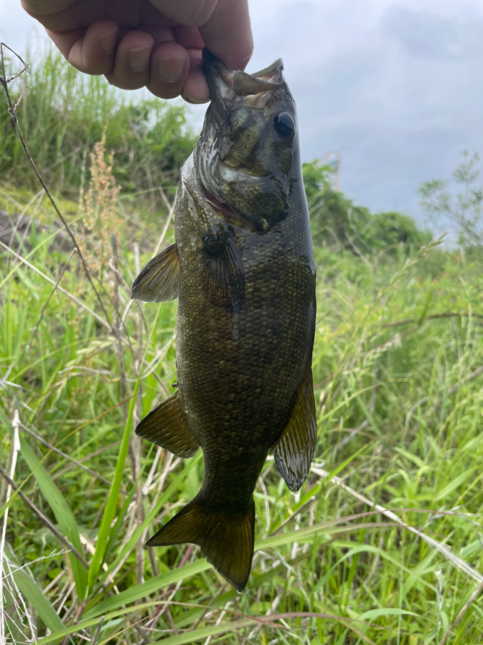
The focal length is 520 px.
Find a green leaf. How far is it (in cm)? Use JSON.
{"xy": [116, 486], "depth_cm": 33.5}
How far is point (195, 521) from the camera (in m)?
0.319
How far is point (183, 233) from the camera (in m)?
0.310
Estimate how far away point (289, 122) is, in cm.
31.0
